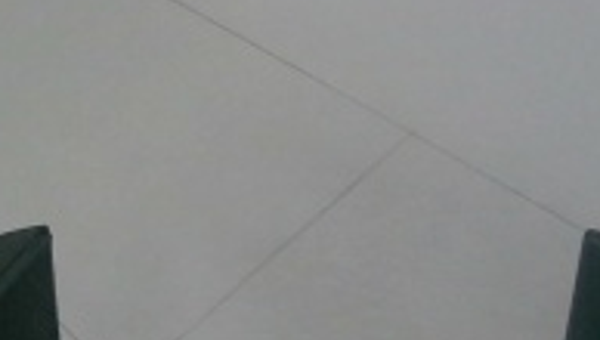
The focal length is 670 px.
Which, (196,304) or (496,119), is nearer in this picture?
(196,304)

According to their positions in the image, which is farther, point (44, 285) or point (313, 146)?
point (313, 146)

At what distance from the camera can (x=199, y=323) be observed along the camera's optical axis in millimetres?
137

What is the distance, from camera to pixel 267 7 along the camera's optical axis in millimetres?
210

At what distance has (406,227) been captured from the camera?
153mm

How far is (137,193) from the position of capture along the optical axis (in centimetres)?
16.1

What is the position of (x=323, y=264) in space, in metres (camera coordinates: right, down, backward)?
(0.005, 0.021, -0.147)

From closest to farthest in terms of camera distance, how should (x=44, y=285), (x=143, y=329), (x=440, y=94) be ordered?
(x=44, y=285) → (x=143, y=329) → (x=440, y=94)

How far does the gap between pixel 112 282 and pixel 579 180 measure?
0.110 metres

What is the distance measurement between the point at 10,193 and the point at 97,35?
2.47 inches

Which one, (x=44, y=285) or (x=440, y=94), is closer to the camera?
(x=44, y=285)

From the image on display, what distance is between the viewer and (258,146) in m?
0.171

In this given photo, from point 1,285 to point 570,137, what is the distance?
0.141m

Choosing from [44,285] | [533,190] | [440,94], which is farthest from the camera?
[440,94]

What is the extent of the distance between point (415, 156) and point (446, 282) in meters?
0.037

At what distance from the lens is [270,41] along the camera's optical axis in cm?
19.9

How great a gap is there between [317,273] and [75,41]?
4.28 inches

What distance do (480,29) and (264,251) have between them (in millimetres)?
98

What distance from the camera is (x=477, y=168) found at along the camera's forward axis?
0.165 m

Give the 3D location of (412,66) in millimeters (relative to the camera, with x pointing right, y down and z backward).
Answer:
(30, -28, -191)

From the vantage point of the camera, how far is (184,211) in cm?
15.7

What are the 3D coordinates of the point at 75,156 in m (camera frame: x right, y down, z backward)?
(-0.058, -0.003, -0.170)

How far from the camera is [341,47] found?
197 millimetres
